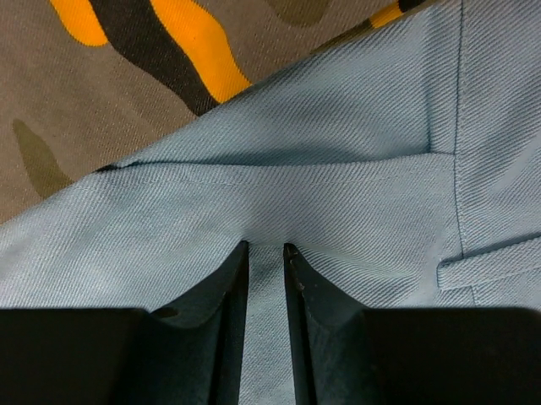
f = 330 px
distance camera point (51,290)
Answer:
15.1 cm
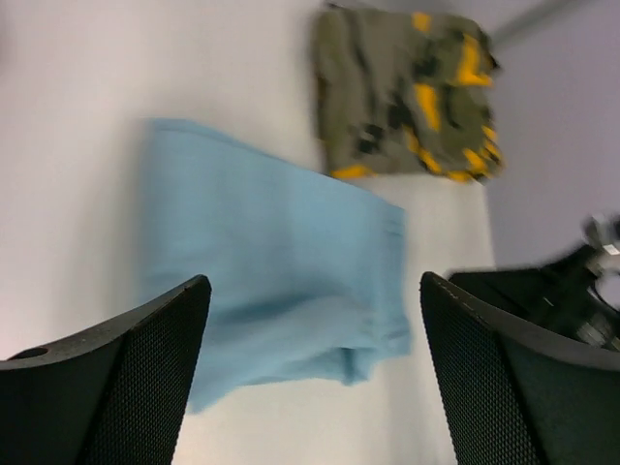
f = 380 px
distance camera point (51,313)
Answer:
31.7 cm
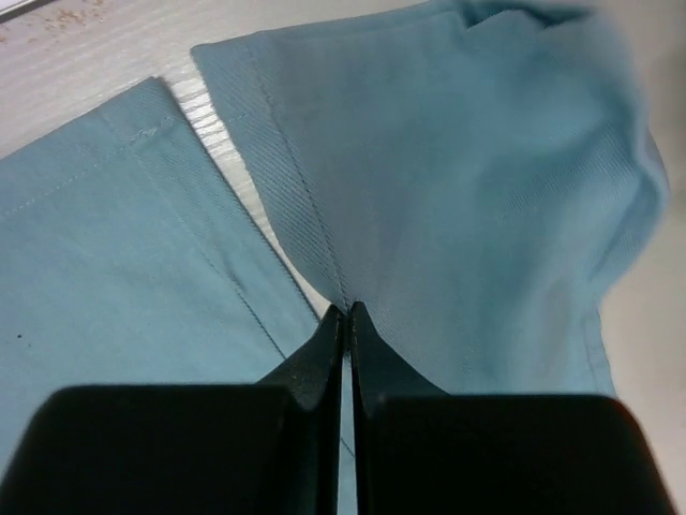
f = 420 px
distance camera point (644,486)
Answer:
2.9 cm
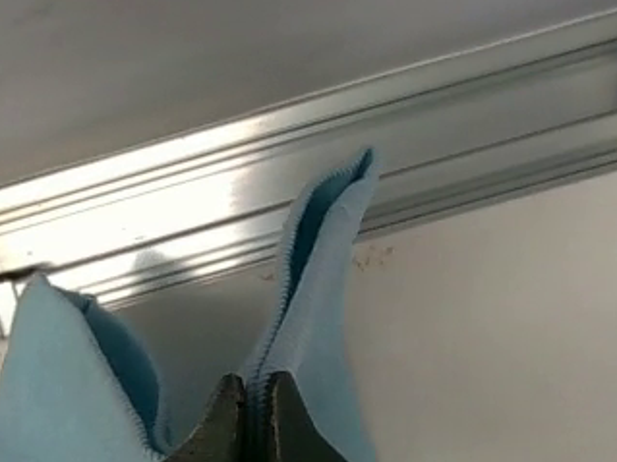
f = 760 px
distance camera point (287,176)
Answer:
29.7 cm
